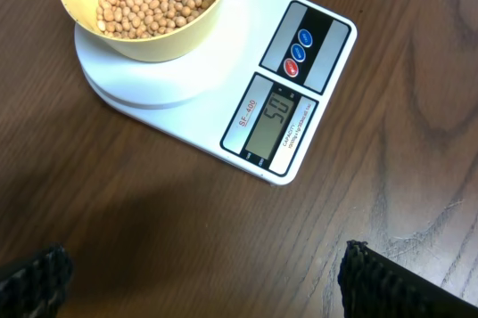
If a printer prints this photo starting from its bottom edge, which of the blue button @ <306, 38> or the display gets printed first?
The display

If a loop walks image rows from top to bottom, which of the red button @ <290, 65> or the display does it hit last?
The display

